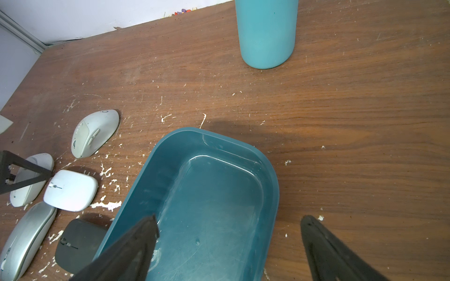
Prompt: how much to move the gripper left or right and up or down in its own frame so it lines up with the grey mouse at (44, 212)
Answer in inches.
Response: It's 12.2 inches left and 5.5 inches down.

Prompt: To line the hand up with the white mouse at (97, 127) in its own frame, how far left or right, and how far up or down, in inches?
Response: It's 9.7 inches left and 1.2 inches down.

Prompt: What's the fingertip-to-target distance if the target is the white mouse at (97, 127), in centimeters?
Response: My estimate: 32.6 centimeters.

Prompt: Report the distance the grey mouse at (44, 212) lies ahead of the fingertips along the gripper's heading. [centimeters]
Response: The grey mouse at (44, 212) is 12.2 centimeters ahead.

